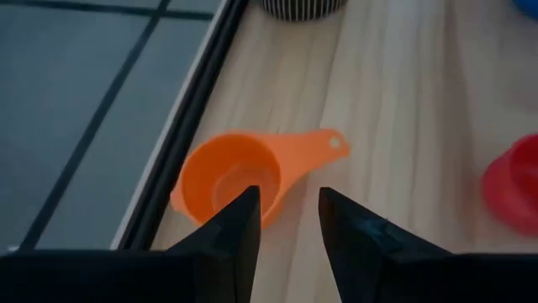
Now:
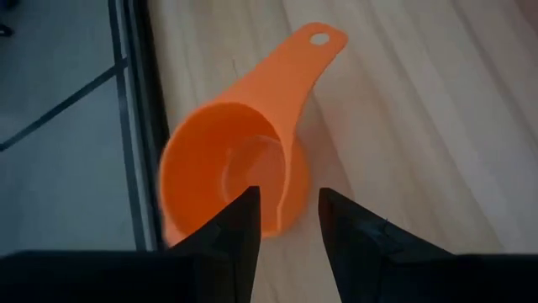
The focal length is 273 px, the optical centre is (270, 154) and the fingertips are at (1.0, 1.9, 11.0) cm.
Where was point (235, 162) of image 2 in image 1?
[235, 174]
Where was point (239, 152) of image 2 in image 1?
[242, 171]
